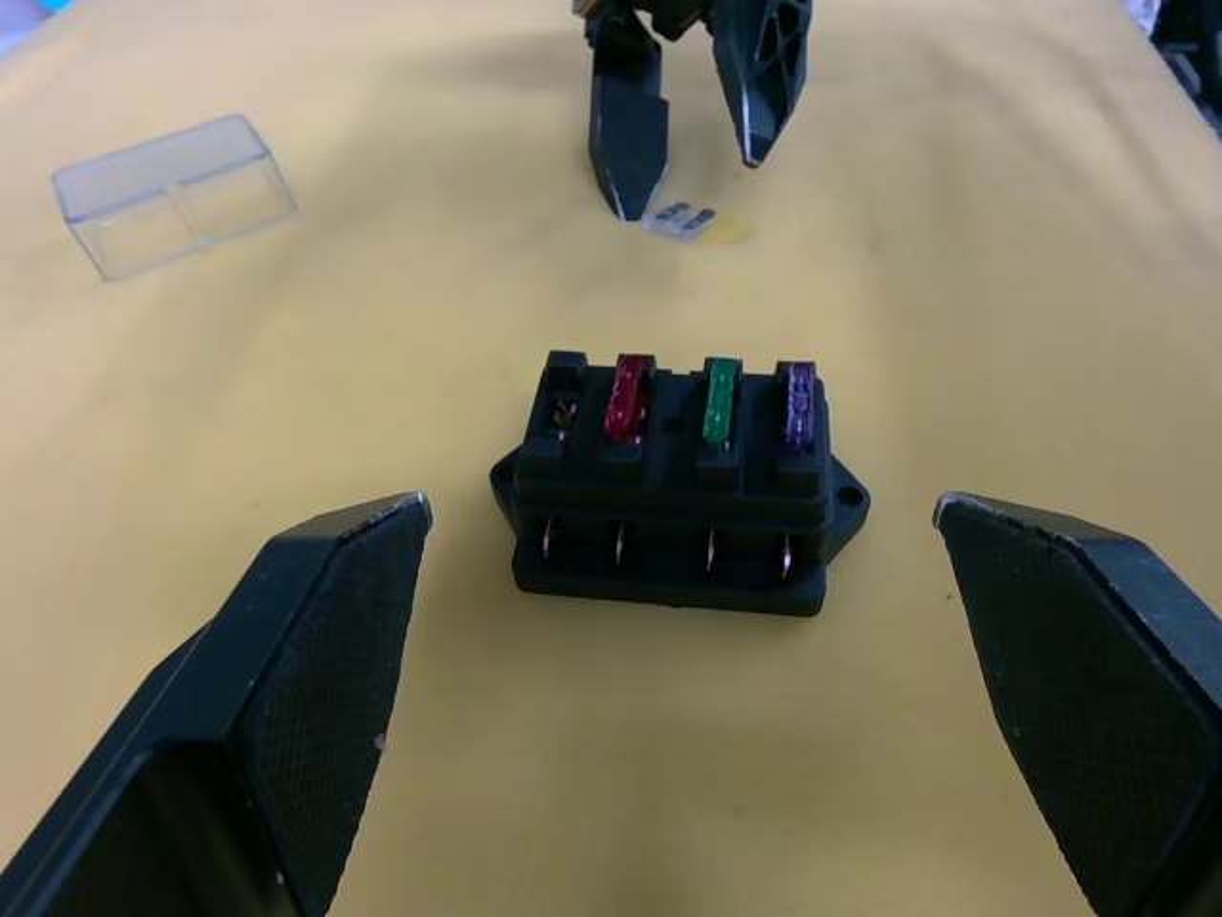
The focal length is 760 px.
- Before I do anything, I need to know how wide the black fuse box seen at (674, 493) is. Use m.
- The black fuse box seen at (674, 493) measures 0.046 m across.
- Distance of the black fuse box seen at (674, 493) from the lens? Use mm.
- From the viewpoint of this photo, the black fuse box seen at (674, 493) is 136 mm away.
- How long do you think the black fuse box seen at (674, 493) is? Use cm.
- Measured along its longest side, the black fuse box seen at (674, 493) is about 8.0 cm.
